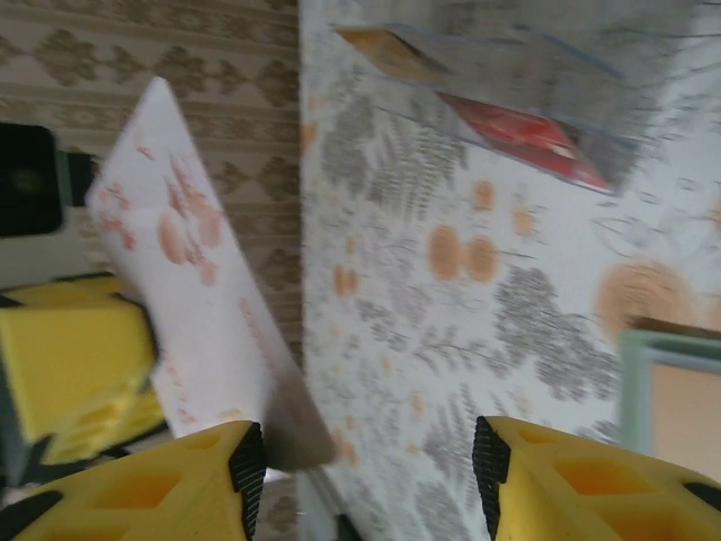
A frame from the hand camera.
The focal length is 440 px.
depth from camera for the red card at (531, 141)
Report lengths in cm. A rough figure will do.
20
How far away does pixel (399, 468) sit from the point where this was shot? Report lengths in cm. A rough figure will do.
40
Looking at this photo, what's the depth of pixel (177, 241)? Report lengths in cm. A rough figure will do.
10
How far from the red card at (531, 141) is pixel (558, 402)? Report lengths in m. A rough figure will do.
0.13
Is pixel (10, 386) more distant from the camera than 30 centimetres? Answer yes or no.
No
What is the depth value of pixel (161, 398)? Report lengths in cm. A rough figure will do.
12
